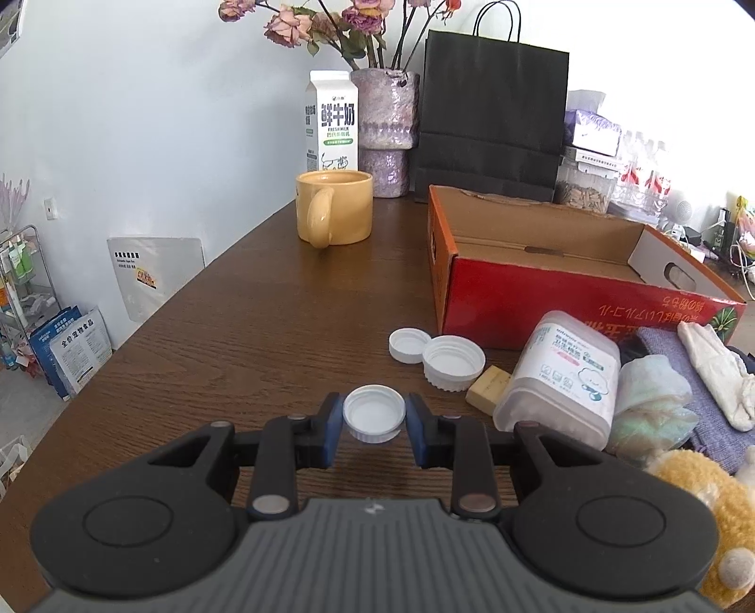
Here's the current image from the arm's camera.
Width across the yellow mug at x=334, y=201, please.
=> about 9.1 cm
